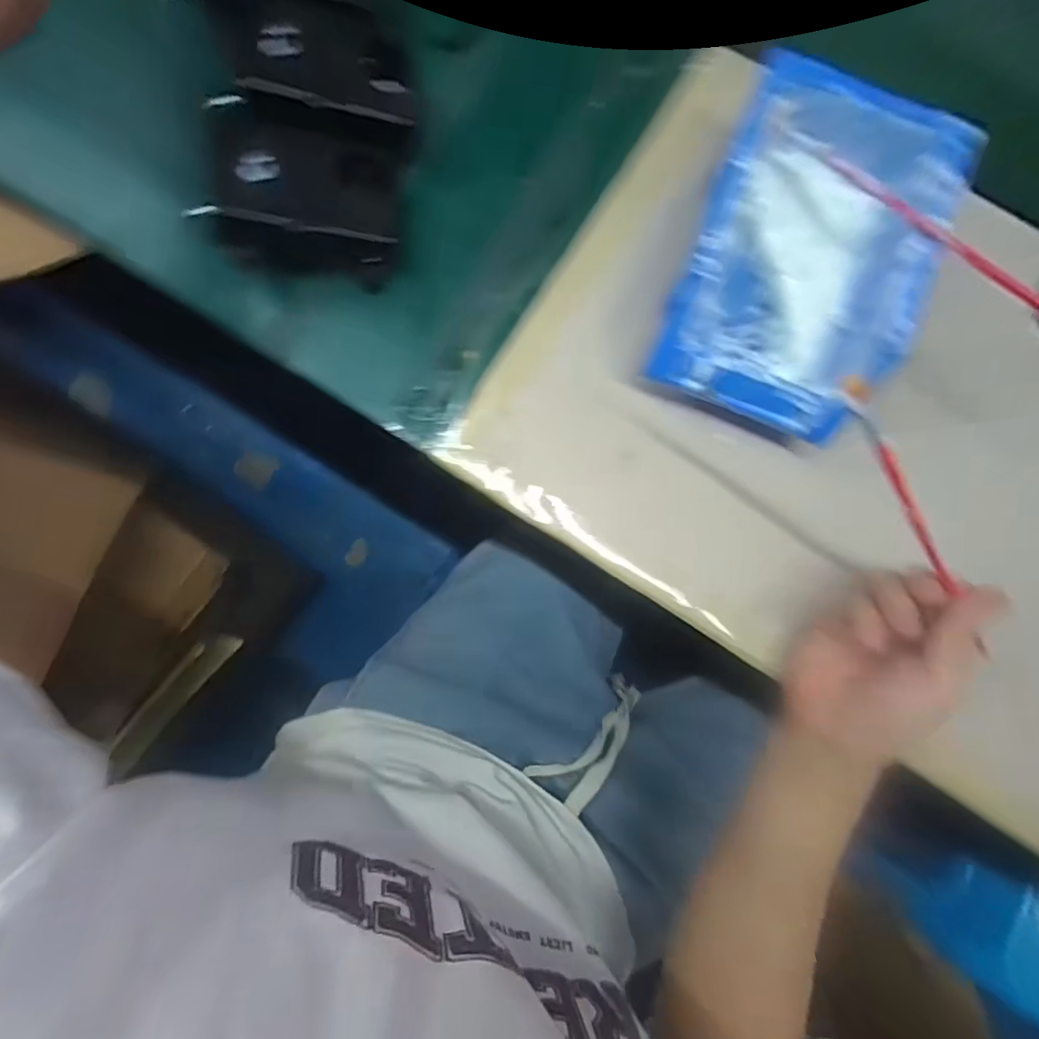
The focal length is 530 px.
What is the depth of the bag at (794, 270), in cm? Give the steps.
Edges: (883, 89), (751, 422)
Real size: about 22.0 cm
Apparent size = sqrt((883 - 751)^2 + (422 - 89)^2) = 358 px
Depth = focal length * real size / apparent size = 530 * 22.0 / 358 = 32.6 cm
